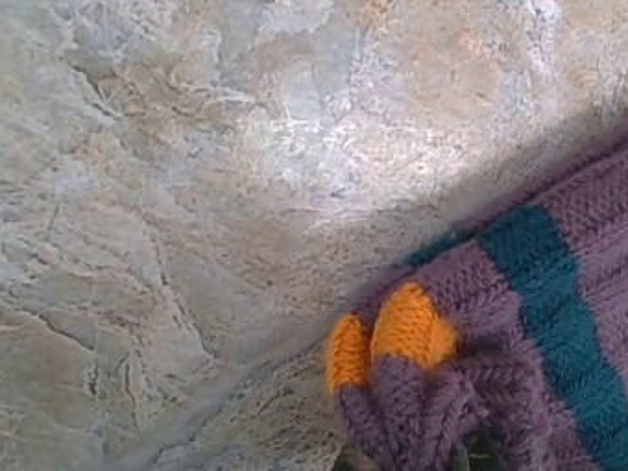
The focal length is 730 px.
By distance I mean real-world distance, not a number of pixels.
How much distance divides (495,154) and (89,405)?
0.194 feet

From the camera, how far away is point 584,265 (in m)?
0.100

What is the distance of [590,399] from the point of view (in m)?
0.111

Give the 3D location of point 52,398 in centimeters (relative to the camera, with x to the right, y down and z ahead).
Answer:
(-2.9, 1.8, 8.7)

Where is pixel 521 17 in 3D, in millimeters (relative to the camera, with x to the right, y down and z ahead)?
(26, -27, 88)

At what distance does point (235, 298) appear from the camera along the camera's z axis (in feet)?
0.295

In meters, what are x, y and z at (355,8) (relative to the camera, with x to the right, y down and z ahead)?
(0.005, -0.025, 0.080)

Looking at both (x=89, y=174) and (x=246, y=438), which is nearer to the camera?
(x=89, y=174)

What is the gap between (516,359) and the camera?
102mm

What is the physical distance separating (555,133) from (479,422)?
4.0 cm

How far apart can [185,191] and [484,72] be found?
0.129ft

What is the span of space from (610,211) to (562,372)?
26mm

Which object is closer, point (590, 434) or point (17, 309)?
point (17, 309)

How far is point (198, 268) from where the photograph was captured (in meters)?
0.087

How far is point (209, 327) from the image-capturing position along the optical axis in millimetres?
90

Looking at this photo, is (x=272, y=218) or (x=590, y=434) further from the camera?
(x=590, y=434)

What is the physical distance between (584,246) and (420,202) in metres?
0.025

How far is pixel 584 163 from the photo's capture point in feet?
0.331

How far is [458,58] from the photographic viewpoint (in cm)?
8.7

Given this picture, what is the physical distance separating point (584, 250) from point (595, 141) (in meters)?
0.016

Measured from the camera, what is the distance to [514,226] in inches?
3.80
